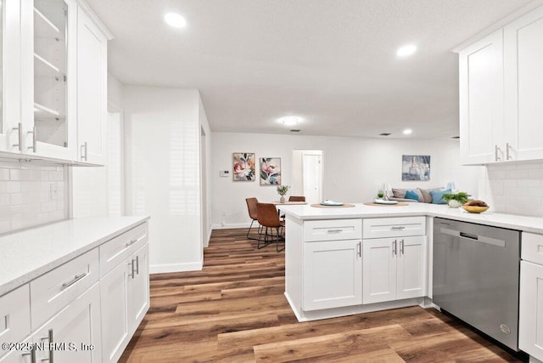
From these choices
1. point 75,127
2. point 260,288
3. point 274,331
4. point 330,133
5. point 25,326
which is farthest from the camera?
point 330,133

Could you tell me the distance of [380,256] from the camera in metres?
2.08

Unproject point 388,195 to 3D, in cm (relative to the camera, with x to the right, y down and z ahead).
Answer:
(341, 42, 674)

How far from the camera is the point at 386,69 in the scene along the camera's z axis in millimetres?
2559

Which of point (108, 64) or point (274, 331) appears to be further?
point (108, 64)

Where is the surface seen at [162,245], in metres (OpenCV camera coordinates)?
(-1.43, 0.83, 3.02)

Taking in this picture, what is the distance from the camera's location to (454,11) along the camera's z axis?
1660mm

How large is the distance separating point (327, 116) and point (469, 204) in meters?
2.95

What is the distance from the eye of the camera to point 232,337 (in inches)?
70.0

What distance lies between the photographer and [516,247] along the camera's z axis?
1.50 meters

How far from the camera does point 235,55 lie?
2.24 metres

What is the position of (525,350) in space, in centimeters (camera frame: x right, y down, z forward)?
(159, 106, 145)

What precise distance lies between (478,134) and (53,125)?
321 centimetres

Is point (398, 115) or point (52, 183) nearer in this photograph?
point (52, 183)

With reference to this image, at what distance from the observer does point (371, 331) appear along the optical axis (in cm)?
184

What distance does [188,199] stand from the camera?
306 cm

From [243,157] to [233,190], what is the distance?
2.96ft

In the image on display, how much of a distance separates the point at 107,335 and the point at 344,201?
6.38m

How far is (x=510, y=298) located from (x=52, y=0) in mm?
3439

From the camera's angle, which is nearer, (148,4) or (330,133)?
(148,4)

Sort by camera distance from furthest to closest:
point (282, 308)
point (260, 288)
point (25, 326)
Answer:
1. point (260, 288)
2. point (282, 308)
3. point (25, 326)

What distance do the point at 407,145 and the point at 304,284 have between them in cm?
680

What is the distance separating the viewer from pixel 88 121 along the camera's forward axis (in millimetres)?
1695
